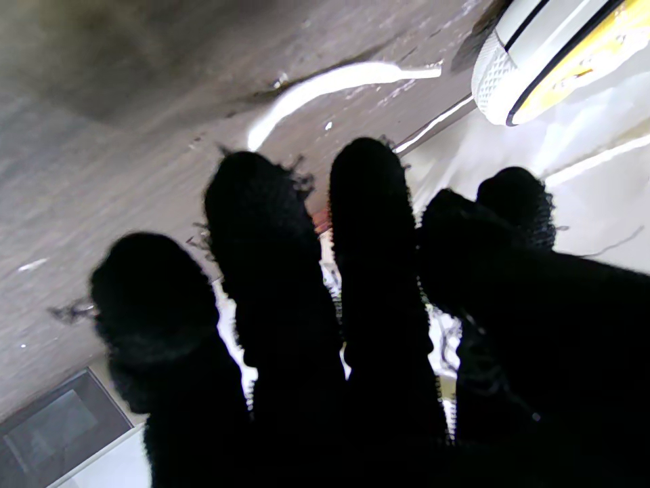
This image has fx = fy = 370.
How far is pixel (473, 169) from where the picture was taken? Use centimeters.
=> About 51.4 cm.
How far is pixel (501, 70) from where the picture was taken? Use centimeters.
=> About 17.3 cm.
How far is pixel (128, 458) from where the picture was taken? Use centimeters.
=> About 52.7 cm.
How far is pixel (592, 107) from where the picture was taken? Use centimeters.
=> About 49.1 cm.
How far is pixel (594, 99) from where the picture was taken? Use centimeters.
=> About 49.0 cm.
How far is pixel (628, 43) from where the picture was taken? Use centimeters.
=> About 13.9 cm.
What's the camera depth reading for pixel (115, 425)? Use centimeters.
=> About 52.3 cm.
